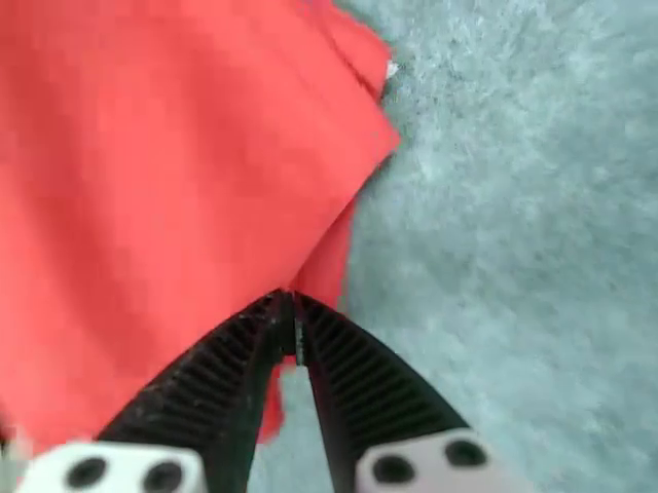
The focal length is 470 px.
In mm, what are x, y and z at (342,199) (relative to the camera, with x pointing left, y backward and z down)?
(-6, -148, -13)

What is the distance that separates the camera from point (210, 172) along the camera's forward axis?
0.149m

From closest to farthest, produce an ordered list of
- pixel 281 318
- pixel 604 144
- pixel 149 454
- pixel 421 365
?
1. pixel 149 454
2. pixel 281 318
3. pixel 604 144
4. pixel 421 365

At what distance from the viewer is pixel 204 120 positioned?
5.64 inches

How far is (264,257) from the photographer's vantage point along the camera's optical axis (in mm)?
157

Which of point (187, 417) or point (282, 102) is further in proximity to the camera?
point (282, 102)

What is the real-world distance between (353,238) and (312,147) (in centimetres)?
3.7

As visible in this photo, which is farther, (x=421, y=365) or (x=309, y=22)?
(x=421, y=365)

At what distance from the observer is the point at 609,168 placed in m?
0.151

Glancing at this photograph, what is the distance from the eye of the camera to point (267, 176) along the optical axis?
0.148 meters

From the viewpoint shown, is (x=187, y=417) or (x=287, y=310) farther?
(x=287, y=310)

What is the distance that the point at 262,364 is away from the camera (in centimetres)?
11.0

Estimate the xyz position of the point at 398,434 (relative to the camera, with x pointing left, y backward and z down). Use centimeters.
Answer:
(-1.3, -8.3, 3.4)

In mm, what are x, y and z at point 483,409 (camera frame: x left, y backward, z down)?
(-66, -193, 70)

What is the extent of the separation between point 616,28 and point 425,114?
5.8cm

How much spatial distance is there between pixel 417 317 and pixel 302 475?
0.096 metres

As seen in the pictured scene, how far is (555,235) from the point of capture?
0.528 feet

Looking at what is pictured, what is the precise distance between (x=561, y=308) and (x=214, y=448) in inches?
5.56

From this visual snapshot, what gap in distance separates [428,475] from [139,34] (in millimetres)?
132

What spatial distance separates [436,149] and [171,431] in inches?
4.38

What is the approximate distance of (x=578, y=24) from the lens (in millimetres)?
134

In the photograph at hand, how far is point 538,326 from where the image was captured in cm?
17.6

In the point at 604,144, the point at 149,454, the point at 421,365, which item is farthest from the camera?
the point at 421,365
